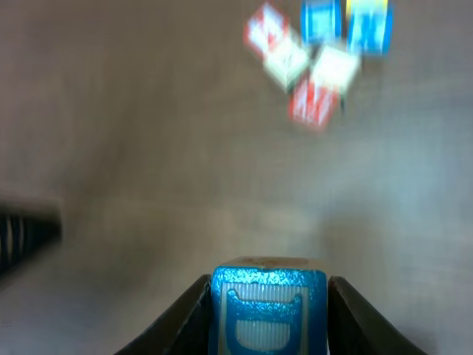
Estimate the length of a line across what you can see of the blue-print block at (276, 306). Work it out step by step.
True span ≈ 2.9 cm
Edges: (214, 306), (326, 306)
Span in the image = 326 − 214 = 112 px
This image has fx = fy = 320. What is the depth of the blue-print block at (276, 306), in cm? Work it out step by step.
Depth = focal length × true span / span in the image = 320 × 2.9 / 112 = 8.3 cm
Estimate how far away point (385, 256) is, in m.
0.233
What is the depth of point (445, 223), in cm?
22.6
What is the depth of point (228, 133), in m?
0.283
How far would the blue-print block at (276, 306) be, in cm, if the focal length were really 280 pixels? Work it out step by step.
Depth = focal length × true span / span in the image = 280 × 2.9 / 112 = 7.2 cm
